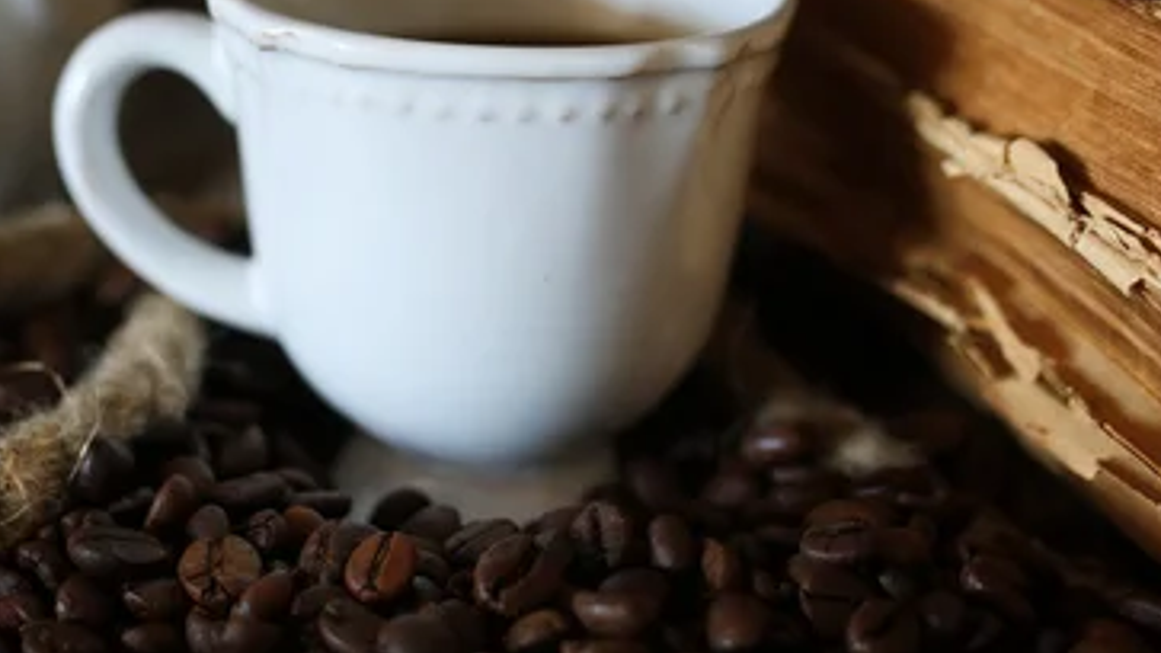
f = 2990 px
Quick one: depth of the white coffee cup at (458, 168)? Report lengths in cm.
37.6 cm or so.
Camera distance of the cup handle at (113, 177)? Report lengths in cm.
41.7 cm from the camera.
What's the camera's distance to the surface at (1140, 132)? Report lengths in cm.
About 37.6 cm from the camera.
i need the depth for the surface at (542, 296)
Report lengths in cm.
Its depth is about 38.4 cm.
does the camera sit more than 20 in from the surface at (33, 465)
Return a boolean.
false
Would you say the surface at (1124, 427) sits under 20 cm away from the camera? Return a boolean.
false
